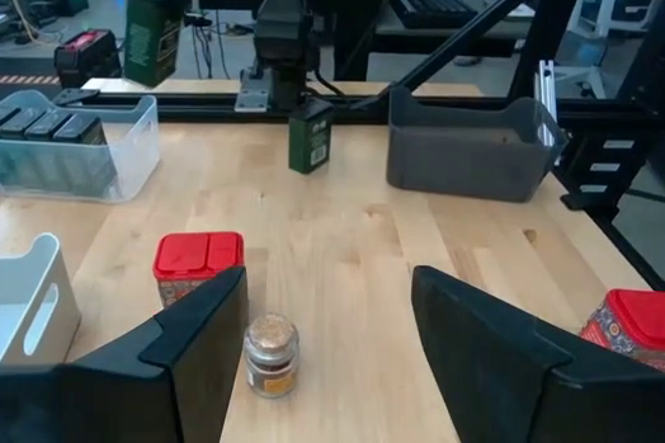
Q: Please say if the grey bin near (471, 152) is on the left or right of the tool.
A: right
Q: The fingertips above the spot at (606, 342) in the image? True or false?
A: true
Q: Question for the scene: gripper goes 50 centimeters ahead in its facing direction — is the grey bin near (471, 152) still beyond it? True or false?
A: false
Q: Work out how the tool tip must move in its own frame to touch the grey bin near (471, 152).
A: right: 19.5 centimeters, down: 3.4 centimeters, forward: 36.8 centimeters
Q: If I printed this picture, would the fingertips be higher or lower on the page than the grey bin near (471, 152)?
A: lower
